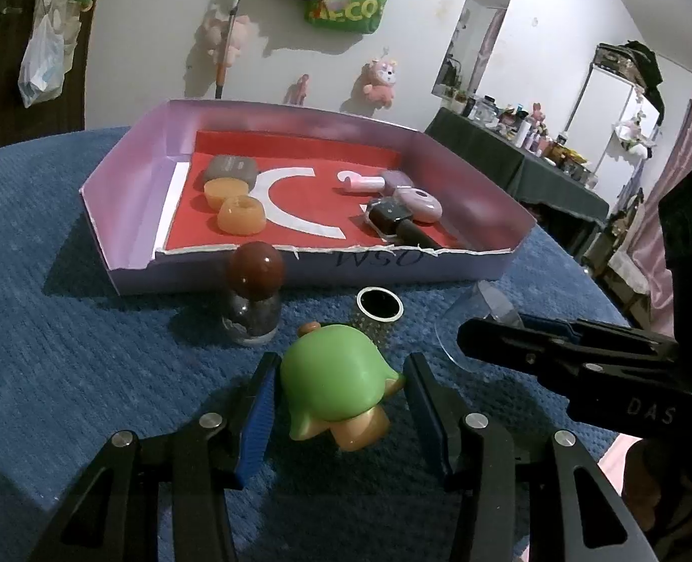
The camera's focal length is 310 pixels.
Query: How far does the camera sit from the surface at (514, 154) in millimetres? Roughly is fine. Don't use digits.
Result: one thousand ninety-one millimetres
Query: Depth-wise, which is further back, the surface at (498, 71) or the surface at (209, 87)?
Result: the surface at (498, 71)
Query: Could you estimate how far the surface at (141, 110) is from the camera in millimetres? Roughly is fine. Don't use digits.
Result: one thousand forty-six millimetres
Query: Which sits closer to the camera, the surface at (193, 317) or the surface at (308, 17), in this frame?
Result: the surface at (193, 317)
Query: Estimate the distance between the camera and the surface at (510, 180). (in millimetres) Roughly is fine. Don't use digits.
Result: one thousand one hundred thirty-five millimetres
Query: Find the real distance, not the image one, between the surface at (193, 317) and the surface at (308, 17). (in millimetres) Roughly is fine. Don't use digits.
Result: one thousand three hundred fifty-seven millimetres
